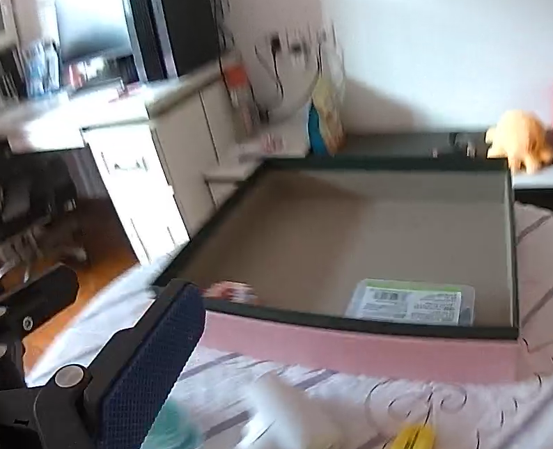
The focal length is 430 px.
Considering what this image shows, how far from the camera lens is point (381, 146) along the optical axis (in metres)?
1.31

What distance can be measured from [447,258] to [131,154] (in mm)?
1043

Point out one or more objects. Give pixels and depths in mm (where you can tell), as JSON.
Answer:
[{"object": "clear plastic case", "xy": [411, 301]}, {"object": "box", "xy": [375, 349], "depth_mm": 267}, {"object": "white plug", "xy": [285, 418], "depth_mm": 231}]

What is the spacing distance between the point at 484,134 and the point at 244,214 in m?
1.04

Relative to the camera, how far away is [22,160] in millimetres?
1677

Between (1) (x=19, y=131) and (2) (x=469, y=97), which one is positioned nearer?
(2) (x=469, y=97)

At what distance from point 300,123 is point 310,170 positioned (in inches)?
39.56

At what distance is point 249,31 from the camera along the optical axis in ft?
4.63

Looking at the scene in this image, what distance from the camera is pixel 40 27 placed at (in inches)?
72.41

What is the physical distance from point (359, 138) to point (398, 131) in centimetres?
13.8

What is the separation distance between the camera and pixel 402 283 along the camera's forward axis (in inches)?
12.17

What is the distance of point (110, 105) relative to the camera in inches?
48.58

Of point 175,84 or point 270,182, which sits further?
point 175,84

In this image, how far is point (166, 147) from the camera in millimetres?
1185

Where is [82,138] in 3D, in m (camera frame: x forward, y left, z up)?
(1.256, 0.631, 0.245)

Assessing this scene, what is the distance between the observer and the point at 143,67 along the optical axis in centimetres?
126.2

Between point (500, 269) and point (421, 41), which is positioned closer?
point (500, 269)

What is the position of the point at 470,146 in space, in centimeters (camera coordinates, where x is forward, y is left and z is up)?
(111.8, -54.7, 21.7)
